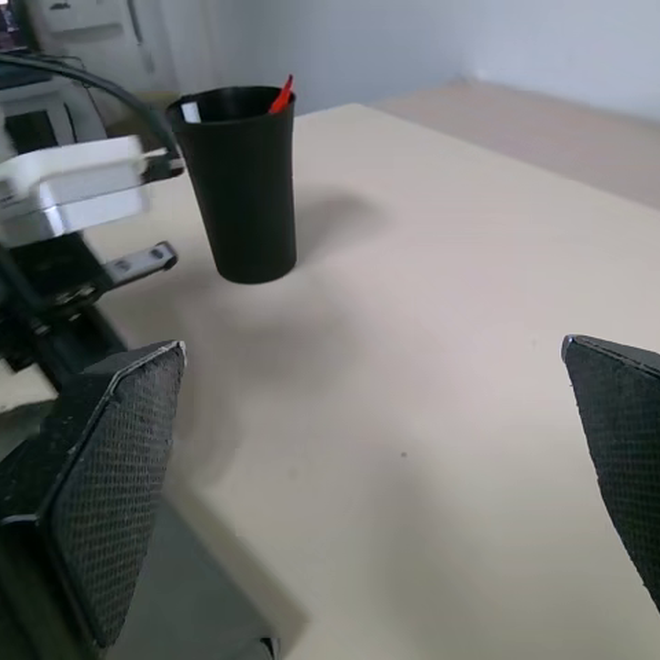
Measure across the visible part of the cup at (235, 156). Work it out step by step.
Physical size ≈ 12.9 cm
Endpoints: (228, 86), (249, 283)
Size in the image = sqrt((249 - 228)^2 + (283 - 86)^2) = 198 px
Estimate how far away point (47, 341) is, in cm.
21.9
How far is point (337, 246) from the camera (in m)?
0.403
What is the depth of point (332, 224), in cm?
43.2
